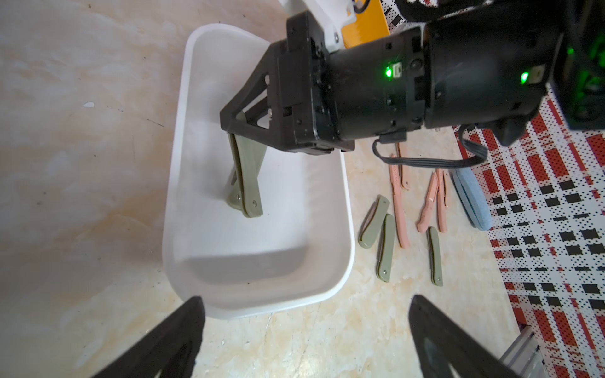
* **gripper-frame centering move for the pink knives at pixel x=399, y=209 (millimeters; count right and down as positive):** 167, 114
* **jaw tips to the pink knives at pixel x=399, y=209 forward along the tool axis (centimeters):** 25.4
